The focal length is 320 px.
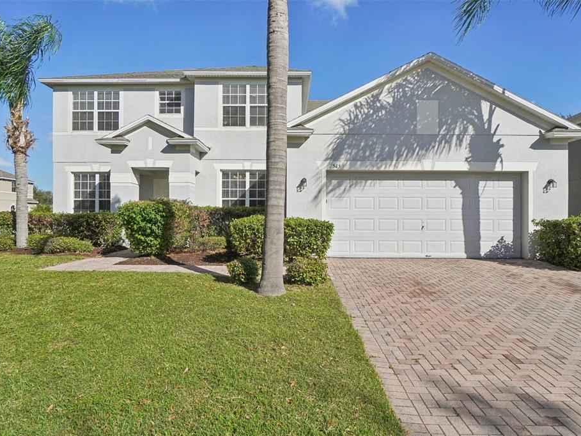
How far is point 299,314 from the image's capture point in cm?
497

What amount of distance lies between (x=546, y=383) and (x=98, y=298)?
631cm

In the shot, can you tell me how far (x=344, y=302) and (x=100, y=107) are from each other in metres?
15.4

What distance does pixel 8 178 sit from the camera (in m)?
46.3

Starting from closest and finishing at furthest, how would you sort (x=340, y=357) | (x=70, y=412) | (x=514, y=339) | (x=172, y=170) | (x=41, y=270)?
(x=70, y=412) < (x=340, y=357) < (x=514, y=339) < (x=41, y=270) < (x=172, y=170)

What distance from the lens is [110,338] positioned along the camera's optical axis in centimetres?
394

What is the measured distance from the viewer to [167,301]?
17.5ft

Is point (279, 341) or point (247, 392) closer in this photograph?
point (247, 392)

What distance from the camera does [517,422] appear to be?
270cm

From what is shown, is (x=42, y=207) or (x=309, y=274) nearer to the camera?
(x=309, y=274)

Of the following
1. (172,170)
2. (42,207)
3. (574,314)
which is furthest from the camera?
(42,207)

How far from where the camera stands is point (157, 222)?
924 cm

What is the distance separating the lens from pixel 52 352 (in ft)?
11.9

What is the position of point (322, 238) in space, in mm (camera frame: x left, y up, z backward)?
(-845, -535, -8479)

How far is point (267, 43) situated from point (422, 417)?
6004mm

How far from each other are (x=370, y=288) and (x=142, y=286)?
15.2 feet

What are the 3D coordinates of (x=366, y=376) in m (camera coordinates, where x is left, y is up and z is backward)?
(-0.78, -1.64, -3.30)

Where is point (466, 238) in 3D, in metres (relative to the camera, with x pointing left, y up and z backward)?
(-5.60, -0.66, -10.24)

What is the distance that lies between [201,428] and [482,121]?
36.8 feet

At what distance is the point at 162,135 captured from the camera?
1259cm

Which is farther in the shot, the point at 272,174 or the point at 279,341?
the point at 272,174

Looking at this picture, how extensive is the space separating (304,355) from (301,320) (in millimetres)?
1072

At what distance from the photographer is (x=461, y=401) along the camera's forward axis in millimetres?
2985
